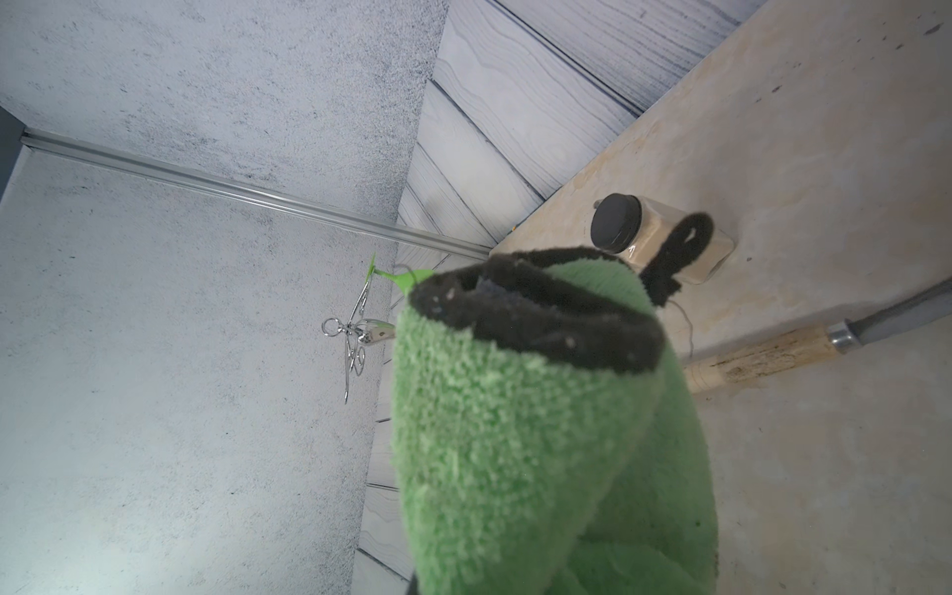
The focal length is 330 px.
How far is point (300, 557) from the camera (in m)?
0.672
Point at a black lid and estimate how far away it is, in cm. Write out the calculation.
Pixel: (616, 220)
Edges: (593, 216), (639, 229)
Size in pixels = √((639 − 593)² + (229 − 216)²) = 48 px
True size ≈ 3.8 cm
Depth = focal length × true size / size in pixels = 330 × 3.8 / 48 = 26.1 cm
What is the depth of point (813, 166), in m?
0.222
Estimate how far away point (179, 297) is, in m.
0.651
